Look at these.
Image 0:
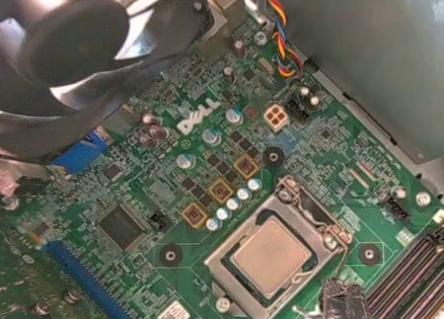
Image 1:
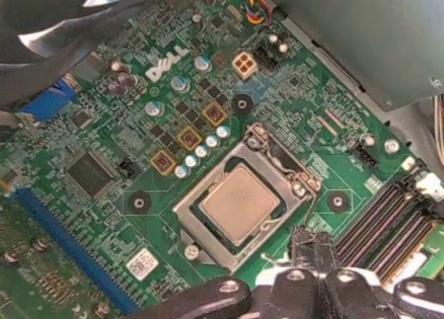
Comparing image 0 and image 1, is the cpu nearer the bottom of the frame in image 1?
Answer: no
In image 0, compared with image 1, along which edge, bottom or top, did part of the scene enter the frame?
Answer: top
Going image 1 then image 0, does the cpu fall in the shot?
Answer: yes
